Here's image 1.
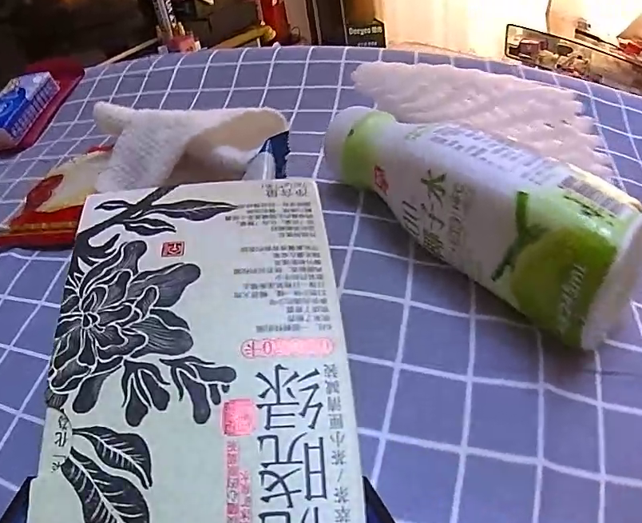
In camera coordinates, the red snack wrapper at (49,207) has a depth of 0.224 m.
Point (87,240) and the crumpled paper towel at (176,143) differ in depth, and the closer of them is point (87,240).
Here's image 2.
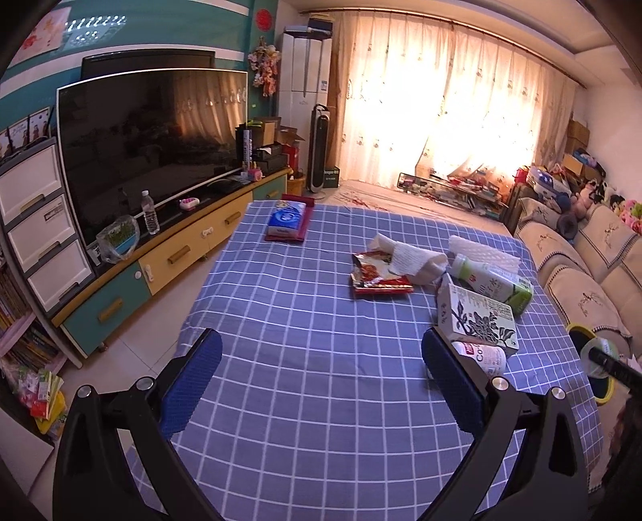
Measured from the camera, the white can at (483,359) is 0.195 m away.
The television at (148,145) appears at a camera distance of 1.040 m.
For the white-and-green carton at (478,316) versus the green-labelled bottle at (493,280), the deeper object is the green-labelled bottle.
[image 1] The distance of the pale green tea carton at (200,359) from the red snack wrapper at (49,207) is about 0.171 m.
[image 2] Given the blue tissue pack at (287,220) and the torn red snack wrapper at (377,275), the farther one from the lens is the blue tissue pack.
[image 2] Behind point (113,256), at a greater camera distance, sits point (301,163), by 1.537 m.
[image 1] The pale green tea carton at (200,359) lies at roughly 0.104 m from the camera.
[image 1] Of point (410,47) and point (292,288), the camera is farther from point (410,47).
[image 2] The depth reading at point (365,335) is 0.272 m.
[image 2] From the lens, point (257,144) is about 1.800 m away.
